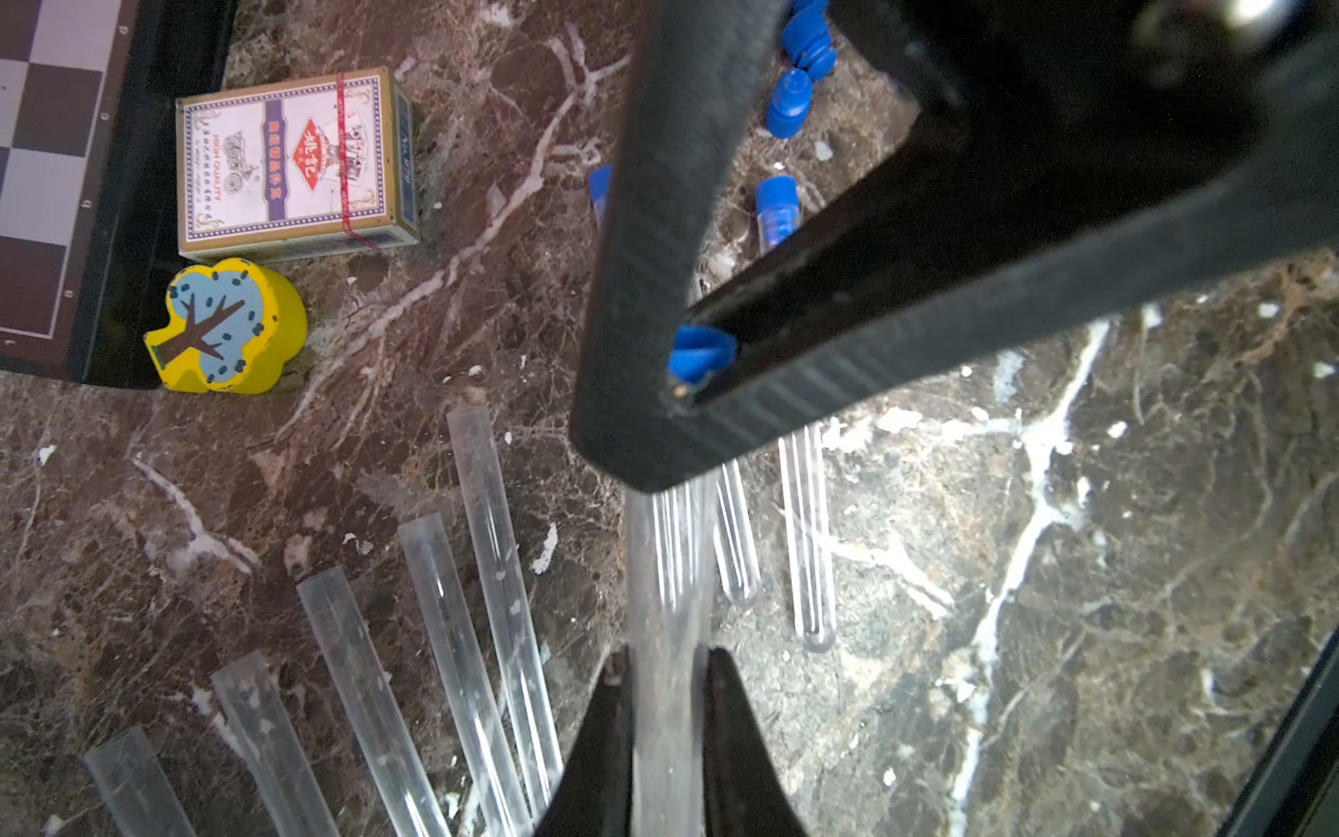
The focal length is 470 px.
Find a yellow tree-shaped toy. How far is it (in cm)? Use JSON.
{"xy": [230, 338], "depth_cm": 18.2}
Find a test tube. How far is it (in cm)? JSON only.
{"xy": [328, 597], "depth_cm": 18.3}
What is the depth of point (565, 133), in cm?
19.3
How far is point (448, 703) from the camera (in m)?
0.181
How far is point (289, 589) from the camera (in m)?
0.190
